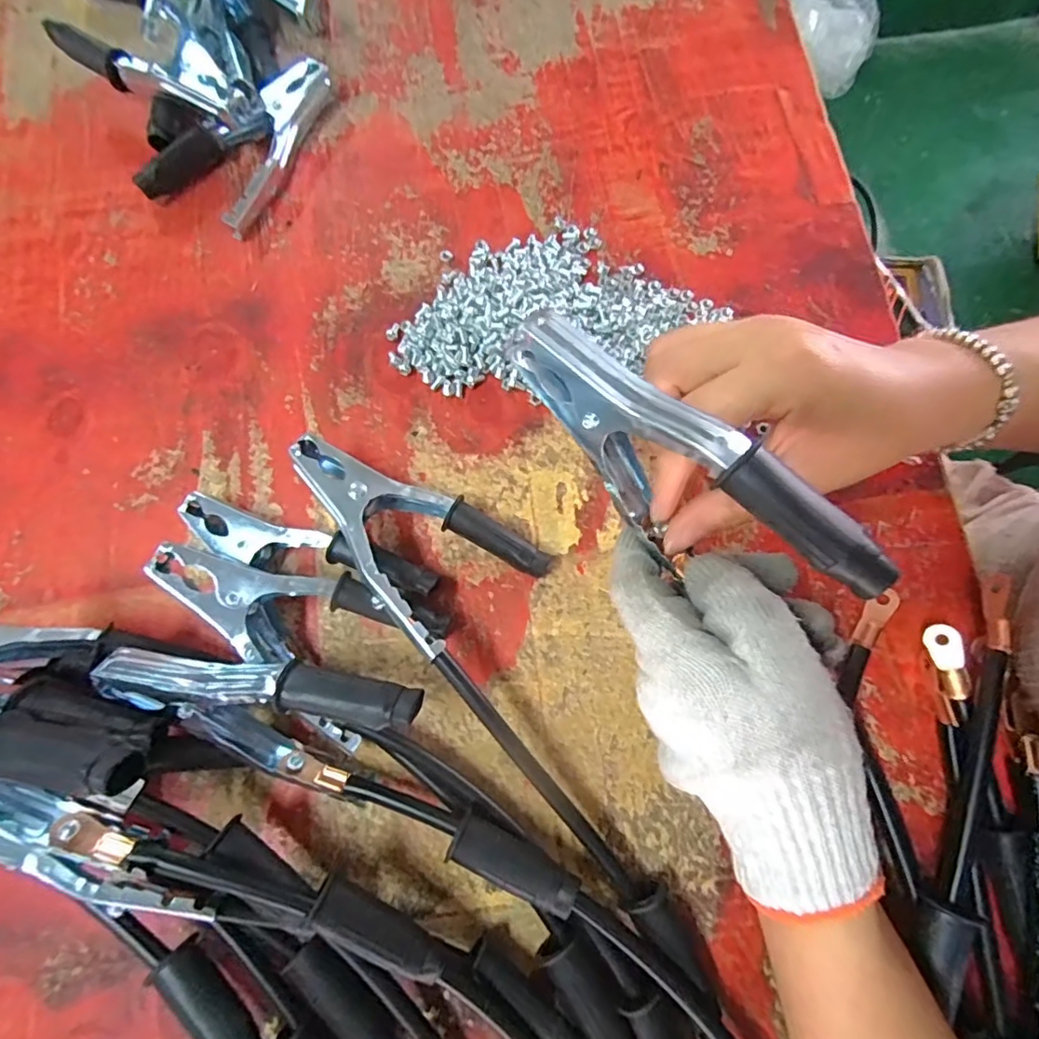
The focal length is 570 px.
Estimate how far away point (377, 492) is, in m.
0.296
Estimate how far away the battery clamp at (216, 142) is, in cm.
38.5
